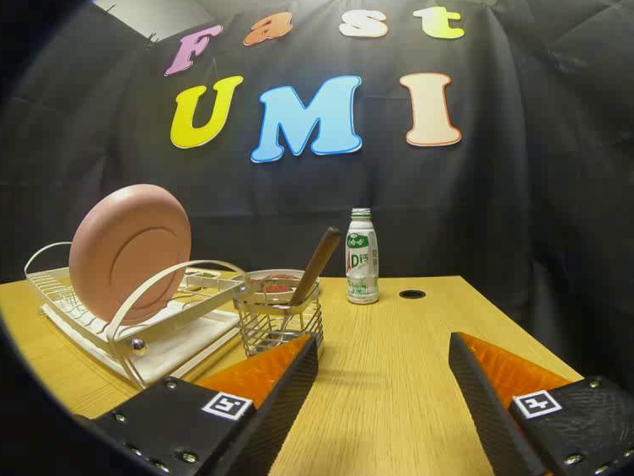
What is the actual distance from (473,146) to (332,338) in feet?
2.285

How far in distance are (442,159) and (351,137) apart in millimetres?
272

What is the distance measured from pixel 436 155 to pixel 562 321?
63.7cm

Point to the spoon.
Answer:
(316, 265)

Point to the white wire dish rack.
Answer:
(118, 320)

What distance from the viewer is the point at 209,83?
883 mm

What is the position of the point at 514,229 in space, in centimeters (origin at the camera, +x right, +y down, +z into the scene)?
(55.3, -2.3, 63.7)

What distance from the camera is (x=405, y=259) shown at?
0.715m

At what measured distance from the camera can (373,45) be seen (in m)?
0.731

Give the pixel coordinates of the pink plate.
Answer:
[129,252]

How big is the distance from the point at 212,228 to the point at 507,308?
0.951 meters

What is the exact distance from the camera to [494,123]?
2.095ft

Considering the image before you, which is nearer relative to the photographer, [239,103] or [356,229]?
[356,229]

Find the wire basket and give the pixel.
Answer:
(278, 320)

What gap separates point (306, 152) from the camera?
0.786 m

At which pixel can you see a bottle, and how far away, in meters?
[362, 256], 0.486 meters

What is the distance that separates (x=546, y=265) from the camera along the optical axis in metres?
0.553

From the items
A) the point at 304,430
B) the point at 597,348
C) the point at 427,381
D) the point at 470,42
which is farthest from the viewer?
the point at 470,42

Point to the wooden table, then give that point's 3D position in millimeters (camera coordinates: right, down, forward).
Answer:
[388,421], at (46, 178, 178)

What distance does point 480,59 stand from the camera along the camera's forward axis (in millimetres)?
625

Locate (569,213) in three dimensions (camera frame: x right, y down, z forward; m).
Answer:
(0.598, -0.067, 0.458)

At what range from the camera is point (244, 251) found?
825mm

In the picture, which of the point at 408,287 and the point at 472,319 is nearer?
the point at 472,319
